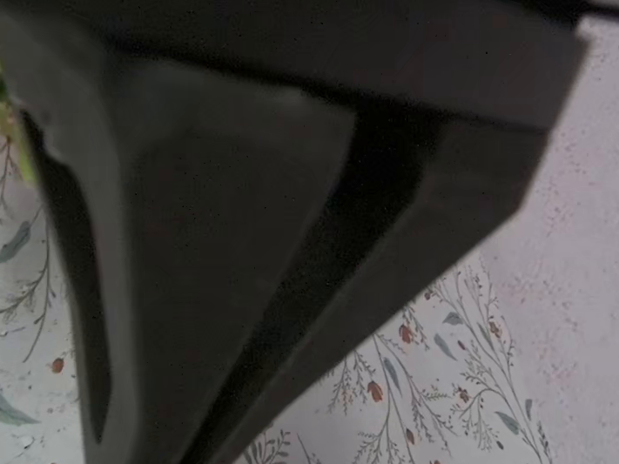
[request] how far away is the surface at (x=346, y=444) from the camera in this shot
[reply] ~38.4cm
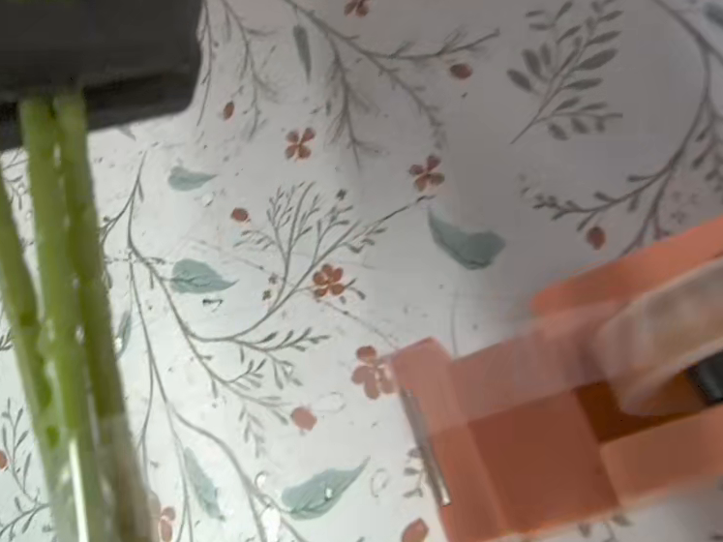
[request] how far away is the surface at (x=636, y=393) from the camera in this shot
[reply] ~14.6cm
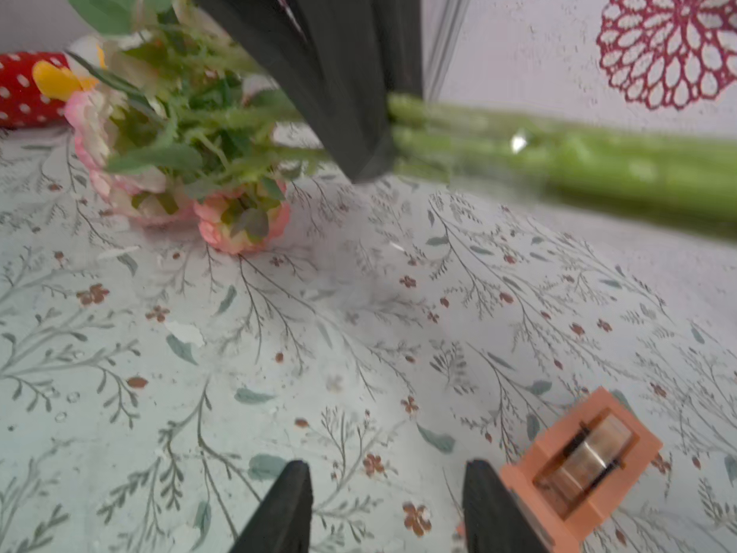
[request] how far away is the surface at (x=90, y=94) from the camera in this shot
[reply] ~25.2cm
